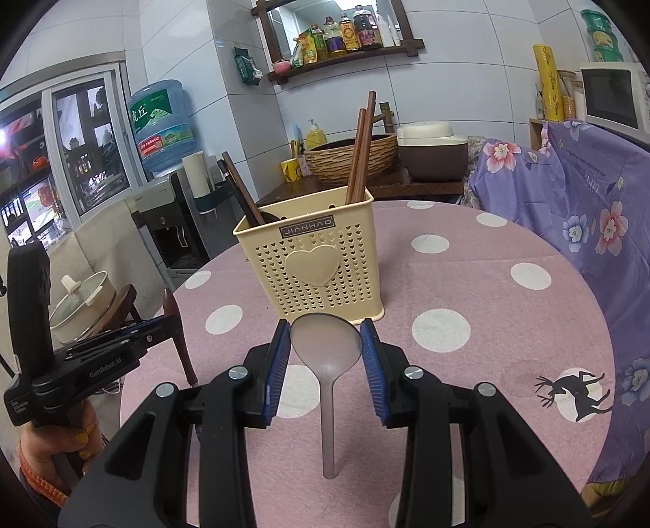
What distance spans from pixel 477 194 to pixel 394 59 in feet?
2.521

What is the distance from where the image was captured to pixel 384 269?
1.280 ft

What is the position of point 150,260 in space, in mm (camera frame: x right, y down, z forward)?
(-827, -5, 971)

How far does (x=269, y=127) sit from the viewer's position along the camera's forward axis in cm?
106.8

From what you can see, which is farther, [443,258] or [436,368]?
[443,258]

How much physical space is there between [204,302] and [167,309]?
0.882 feet

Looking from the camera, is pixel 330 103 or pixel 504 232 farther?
pixel 330 103

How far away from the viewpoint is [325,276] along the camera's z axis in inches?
10.46

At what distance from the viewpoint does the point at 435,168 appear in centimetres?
66.9

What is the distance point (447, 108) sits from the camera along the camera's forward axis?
2.950ft

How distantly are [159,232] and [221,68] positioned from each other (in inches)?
30.02

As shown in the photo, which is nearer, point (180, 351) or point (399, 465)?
point (399, 465)

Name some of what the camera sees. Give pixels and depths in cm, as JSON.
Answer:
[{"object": "cream plastic utensil holder", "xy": [313, 264], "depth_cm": 25.7}, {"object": "translucent grey plastic spoon", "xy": [327, 365], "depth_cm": 11.7}]

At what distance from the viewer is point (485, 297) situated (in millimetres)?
280

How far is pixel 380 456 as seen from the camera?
16.0cm

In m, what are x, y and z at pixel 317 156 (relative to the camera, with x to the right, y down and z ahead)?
(-0.030, -0.375, 0.833)

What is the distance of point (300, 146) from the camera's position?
3.824 feet

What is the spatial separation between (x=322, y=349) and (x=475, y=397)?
0.247ft
